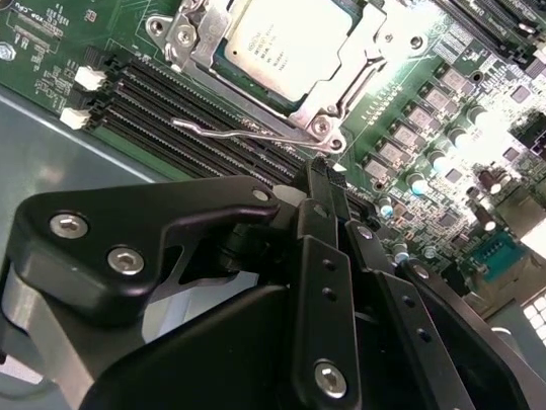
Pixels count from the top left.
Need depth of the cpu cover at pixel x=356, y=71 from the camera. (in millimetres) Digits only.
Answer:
168
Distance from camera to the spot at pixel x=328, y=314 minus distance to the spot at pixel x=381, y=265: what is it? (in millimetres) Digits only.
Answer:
-33
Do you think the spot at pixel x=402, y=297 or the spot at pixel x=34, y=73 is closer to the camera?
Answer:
spot at pixel x=402, y=297
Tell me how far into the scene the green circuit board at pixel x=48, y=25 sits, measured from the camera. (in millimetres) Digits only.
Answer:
173
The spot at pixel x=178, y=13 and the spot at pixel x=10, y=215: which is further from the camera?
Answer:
spot at pixel x=10, y=215
